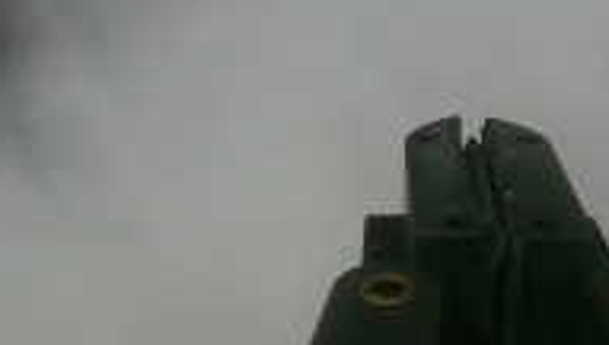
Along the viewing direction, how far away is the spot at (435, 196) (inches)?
approximately 3.3 in
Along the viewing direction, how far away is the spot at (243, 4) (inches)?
approximately 10.7 in
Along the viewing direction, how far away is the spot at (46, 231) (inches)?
approximately 9.1 in
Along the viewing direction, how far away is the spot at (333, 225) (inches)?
approximately 8.4 in
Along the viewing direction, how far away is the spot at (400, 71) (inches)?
approximately 9.5 in
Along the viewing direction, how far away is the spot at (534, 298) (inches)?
approximately 2.9 in
